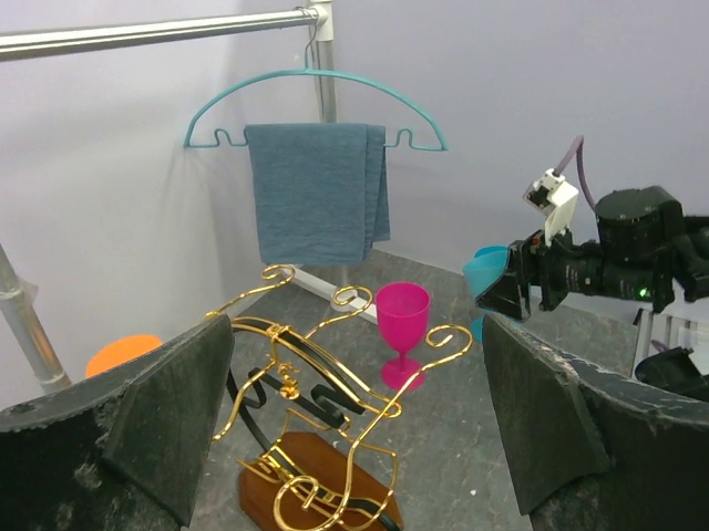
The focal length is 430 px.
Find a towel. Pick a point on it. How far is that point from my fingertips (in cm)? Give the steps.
Where the fingertips would meet: at (354, 320), depth ≈ 14.9 cm
Towel: at (318, 172), depth ≈ 67.4 cm
Forward = object depth - fingertip depth = 67.4 - 14.9 = 52.5 cm
Right of the fingertips ≈ -6.4 cm
Down from the fingertips ≈ -16.4 cm
Straight-line distance = √(forward² + right² + down²) = √(52.5² + (-6.4)² + (-16.4)²) = 55.4 cm
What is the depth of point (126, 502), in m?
0.083
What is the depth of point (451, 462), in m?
0.602
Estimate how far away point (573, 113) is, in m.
0.739
